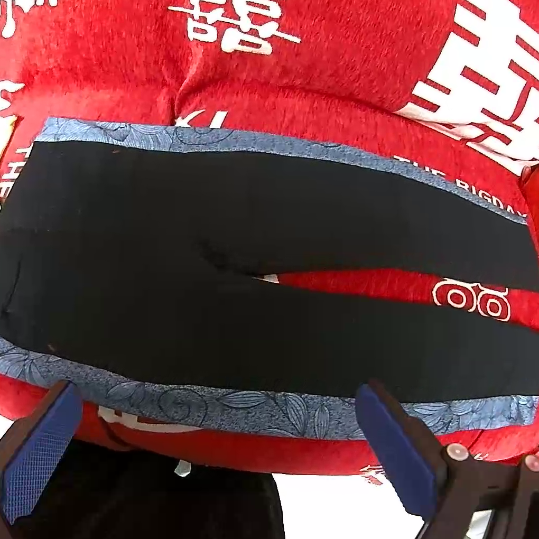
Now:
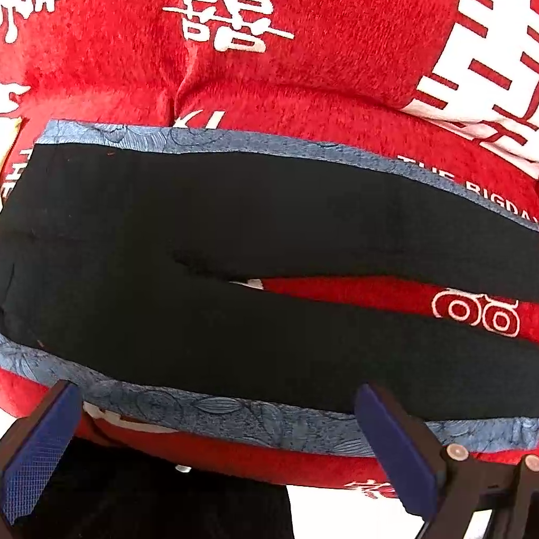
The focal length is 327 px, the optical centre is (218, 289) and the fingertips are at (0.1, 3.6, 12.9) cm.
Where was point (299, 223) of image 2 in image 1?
[309, 219]
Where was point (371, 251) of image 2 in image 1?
[376, 246]
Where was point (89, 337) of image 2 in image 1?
[100, 338]
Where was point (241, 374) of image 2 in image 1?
[259, 367]
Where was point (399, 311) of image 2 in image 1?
[403, 301]
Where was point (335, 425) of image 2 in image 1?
[354, 410]
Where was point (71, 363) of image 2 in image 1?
[87, 367]
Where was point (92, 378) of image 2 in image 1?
[111, 381]
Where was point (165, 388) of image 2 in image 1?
[190, 386]
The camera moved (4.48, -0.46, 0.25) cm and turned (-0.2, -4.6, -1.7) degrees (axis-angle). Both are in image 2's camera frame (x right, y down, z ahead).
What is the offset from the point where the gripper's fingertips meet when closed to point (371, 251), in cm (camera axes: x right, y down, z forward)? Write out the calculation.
In image 1: (376, 246)
Lens distortion: too large to triangulate
Estimated depth ≈ 32.0 cm
Right of the camera ≈ 16.4 cm
Down from the camera ≈ -4.0 cm
From the fingertips = (right, down, depth) - fingertips = (16.4, -4.0, 32.0) - (0.1, 3.6, 12.9) = (16.3, -7.6, 19.1) cm
Between the fingers? no
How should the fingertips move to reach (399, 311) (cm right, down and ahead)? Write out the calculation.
In image 1: (403, 301)
Lens distortion: too large to triangulate
Estimated depth ≈ 30.2 cm
Right of the camera ≈ 18.9 cm
Down from the camera ≈ 2.3 cm
From the fingertips = (right, down, depth) - fingertips = (18.9, 2.3, 30.2) - (0.1, 3.6, 12.9) = (18.8, -1.3, 17.3) cm
Between the fingers? no
